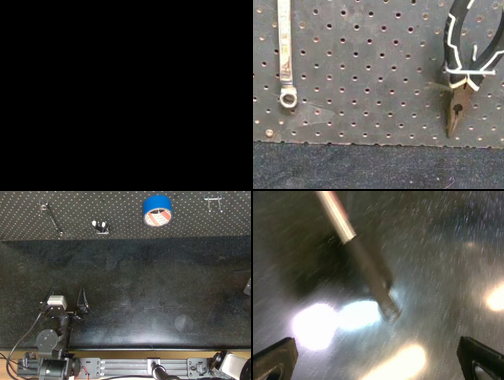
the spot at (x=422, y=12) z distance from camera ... 0.329 metres
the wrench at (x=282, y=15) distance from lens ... 0.318 metres
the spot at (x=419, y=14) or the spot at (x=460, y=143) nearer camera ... The spot at (x=419, y=14)
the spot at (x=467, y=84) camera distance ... 0.330 metres
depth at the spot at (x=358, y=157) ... 0.366 metres
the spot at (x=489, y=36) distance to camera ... 0.342 metres
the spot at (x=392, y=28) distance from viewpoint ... 0.334 metres
